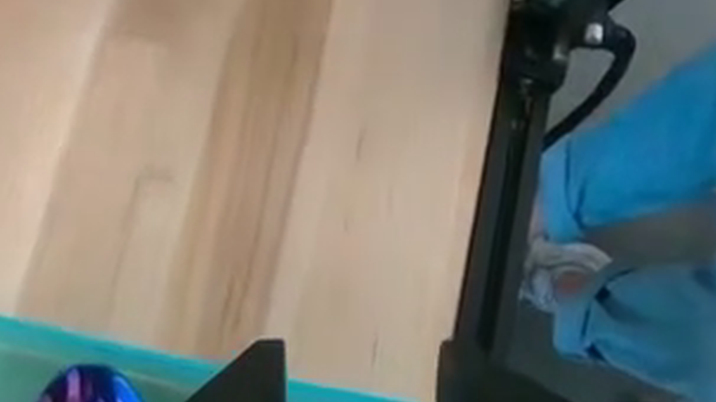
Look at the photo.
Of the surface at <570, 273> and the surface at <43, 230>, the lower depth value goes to the surface at <43, 230>.
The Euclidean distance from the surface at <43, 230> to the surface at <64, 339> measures 3.6cm.
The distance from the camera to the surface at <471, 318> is 26.7cm.
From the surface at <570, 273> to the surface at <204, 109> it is 71.4cm.
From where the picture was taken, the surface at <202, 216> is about 25.4cm away.
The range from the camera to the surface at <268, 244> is 25.7cm.
